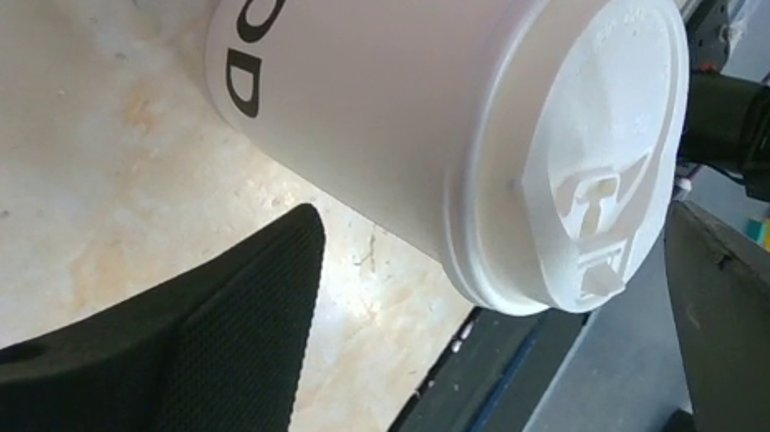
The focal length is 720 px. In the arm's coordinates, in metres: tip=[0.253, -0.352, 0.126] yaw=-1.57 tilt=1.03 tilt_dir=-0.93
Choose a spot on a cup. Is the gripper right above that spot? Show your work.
Cup: pixel (459, 85)
Where the gripper would land: (357, 172)
Gap right in the picture ≈ -0.004 m
Gap up in the picture ≈ 0.029 m
Picture right, in the arm's axes = (cos(yaw), sin(yaw)) = (cos(-1.57), sin(-1.57)) = (0.001, -1.000)
Picture up, in the arm's axes = (-sin(yaw), cos(yaw)) = (1.000, 0.001)
Move = gap right × picture right + gap up × picture up = -0.004 × (0.001, -1.000) + 0.029 × (1.000, 0.001) = (0.029, 0.004) m
New position = tip + move = (0.253, -0.352) + (0.029, 0.004) = (0.282, -0.348) m
Length of the move = √(0.029² + 0.004²) = 0.029 m
Lined up (within 0.02 m)? 0.029 ≥ 0.02, so no
